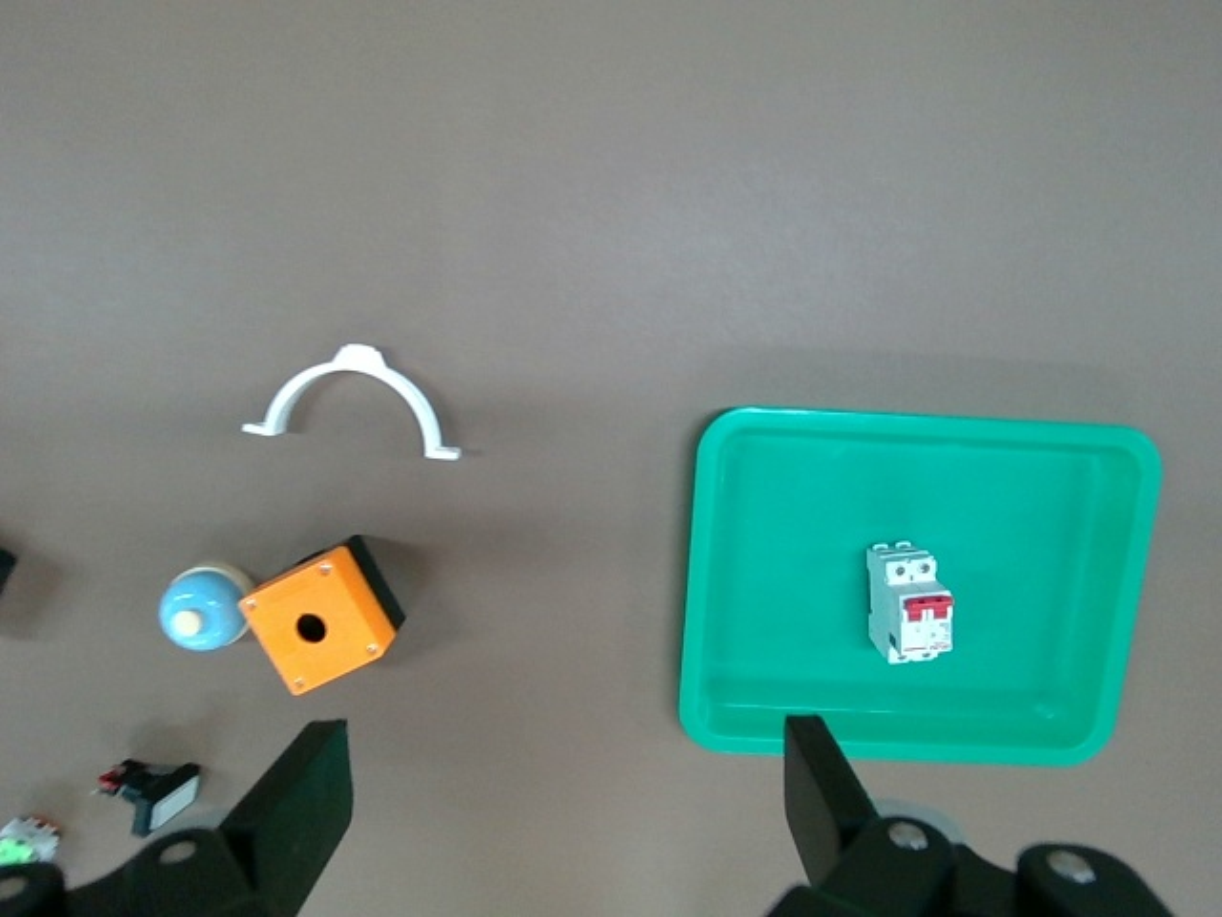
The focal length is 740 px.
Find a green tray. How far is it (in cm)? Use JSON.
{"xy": [764, 572], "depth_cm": 55.6}
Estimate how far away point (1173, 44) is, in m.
0.487
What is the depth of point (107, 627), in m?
0.565
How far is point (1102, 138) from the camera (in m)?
0.498
